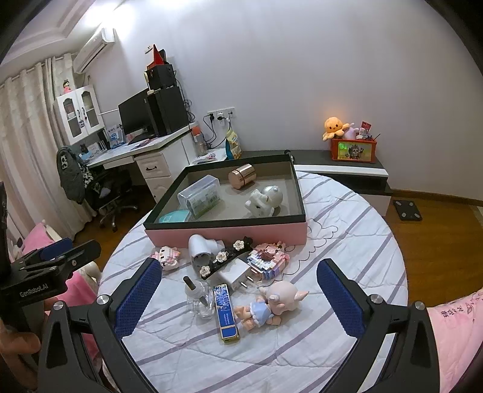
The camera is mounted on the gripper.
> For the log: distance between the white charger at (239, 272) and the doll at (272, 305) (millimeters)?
69 mm
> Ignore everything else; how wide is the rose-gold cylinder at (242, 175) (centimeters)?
4.4 cm
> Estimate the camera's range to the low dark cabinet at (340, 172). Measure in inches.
39.8 in
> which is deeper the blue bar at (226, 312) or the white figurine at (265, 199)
The white figurine
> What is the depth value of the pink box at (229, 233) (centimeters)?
28.5 cm
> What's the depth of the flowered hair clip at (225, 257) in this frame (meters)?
0.249 m
